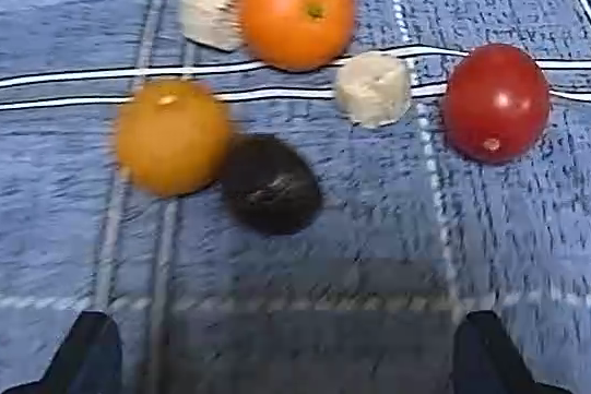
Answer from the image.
[request] I'd like to know the width of the red tomato at (495, 104). In m, please.
[reply] 0.029 m
[request] From where this photo was taken, how far away is the dark fruit at (271, 186)? In m, please.
[reply] 0.163 m
[request] Give me the depth of the red tomato at (495, 104). In m, please.
[reply] 0.165 m
